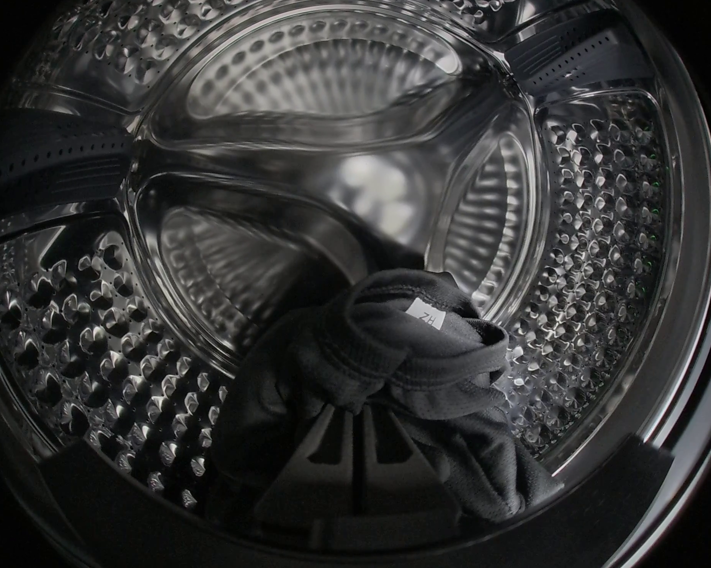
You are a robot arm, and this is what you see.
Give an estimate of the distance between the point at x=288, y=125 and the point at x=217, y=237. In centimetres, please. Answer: 11.9 centimetres
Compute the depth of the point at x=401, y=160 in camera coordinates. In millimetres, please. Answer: 147 millimetres
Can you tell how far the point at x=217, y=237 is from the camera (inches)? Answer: 6.3 inches
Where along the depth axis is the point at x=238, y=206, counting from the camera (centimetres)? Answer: 15.1 centimetres
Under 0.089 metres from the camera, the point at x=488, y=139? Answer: No
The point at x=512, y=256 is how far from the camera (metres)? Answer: 0.233 metres
